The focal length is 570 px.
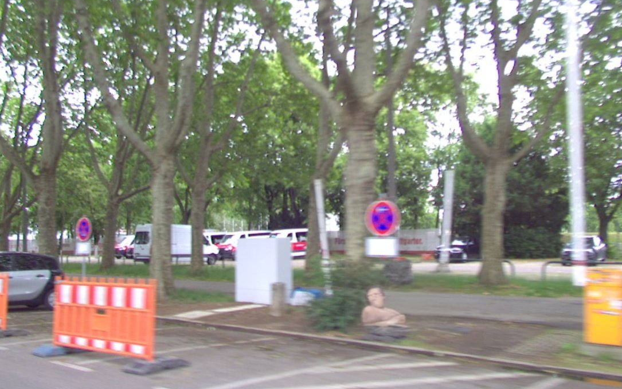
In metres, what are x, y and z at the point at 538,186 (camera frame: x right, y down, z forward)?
(13.80, -0.40, 35.38)

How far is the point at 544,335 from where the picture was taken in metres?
10.1

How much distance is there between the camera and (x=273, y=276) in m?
15.1

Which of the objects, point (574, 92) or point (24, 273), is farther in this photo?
point (24, 273)

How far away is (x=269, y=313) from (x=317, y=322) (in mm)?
2373

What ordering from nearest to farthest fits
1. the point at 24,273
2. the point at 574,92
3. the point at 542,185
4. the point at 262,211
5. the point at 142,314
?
the point at 142,314 < the point at 574,92 < the point at 24,273 < the point at 542,185 < the point at 262,211

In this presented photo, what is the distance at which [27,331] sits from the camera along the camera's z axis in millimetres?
10773

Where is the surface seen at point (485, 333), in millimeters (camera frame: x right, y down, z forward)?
(3249, 2519, 10619)

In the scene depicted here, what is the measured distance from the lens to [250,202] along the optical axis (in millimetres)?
58839

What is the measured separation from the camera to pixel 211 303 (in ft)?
52.0

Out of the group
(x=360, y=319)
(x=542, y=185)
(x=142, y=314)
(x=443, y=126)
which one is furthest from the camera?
(x=443, y=126)

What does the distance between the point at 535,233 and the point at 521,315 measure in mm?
25560

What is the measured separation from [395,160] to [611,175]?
14026 millimetres

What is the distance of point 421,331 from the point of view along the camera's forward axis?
421 inches

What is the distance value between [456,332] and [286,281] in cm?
585

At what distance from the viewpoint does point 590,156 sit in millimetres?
35393

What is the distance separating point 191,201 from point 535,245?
21.9m

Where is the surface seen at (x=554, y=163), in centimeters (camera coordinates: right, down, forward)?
(1689, -204, 4056)

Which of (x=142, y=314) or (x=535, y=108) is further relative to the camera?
(x=535, y=108)

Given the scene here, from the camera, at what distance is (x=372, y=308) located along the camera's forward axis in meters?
10.5

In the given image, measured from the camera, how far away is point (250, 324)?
39.0 ft

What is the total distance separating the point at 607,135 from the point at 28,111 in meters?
40.7

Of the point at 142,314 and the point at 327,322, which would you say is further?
the point at 327,322
